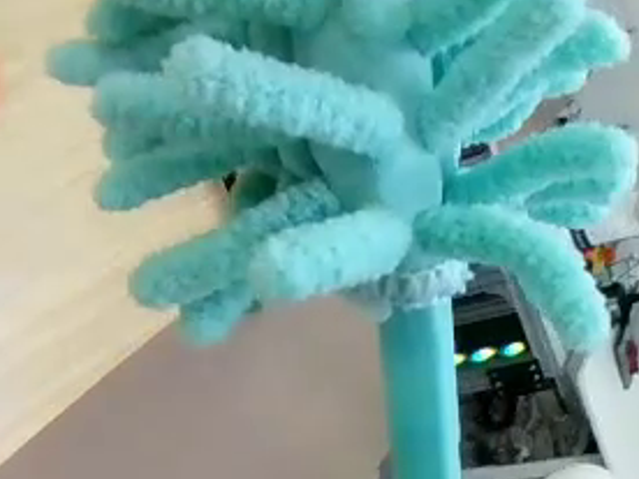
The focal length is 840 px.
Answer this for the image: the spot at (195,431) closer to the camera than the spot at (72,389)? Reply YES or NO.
NO
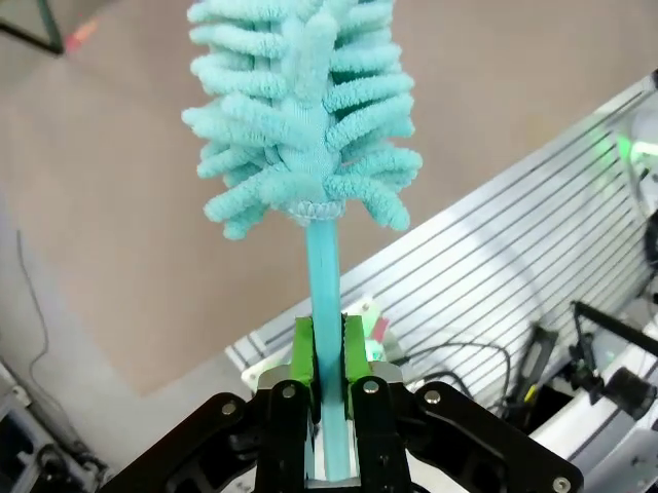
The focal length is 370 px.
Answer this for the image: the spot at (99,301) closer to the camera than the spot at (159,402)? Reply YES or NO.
YES
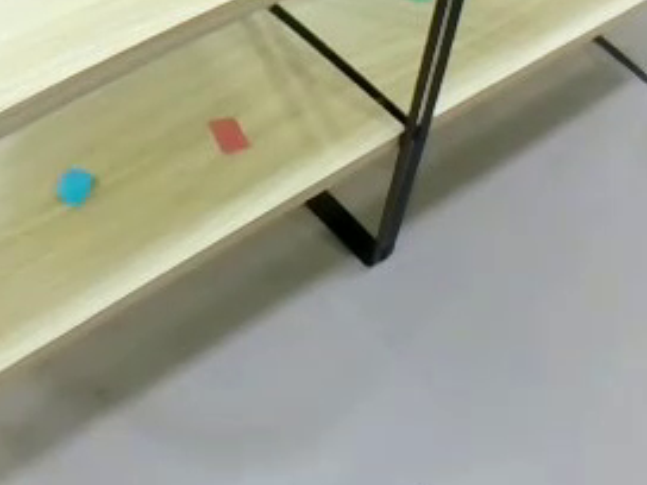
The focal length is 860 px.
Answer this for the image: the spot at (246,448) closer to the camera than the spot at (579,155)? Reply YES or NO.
YES
